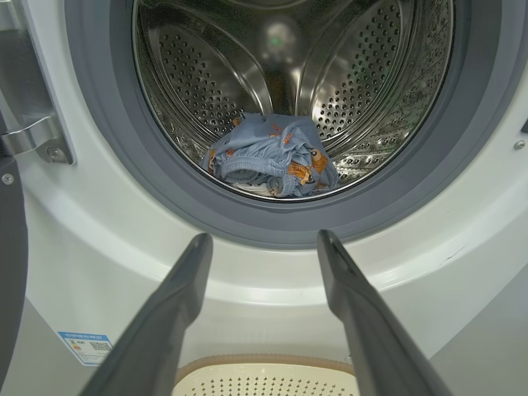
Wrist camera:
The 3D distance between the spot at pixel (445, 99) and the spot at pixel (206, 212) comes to 22.7 cm.
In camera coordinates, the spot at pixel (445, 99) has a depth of 21.2 cm.
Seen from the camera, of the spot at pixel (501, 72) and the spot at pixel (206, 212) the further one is the spot at pixel (206, 212).
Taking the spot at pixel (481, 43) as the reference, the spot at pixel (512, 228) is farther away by 7.0 cm.
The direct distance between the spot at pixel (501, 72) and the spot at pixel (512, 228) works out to 15.6 cm.
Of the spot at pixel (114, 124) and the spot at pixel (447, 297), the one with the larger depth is the spot at pixel (447, 297).
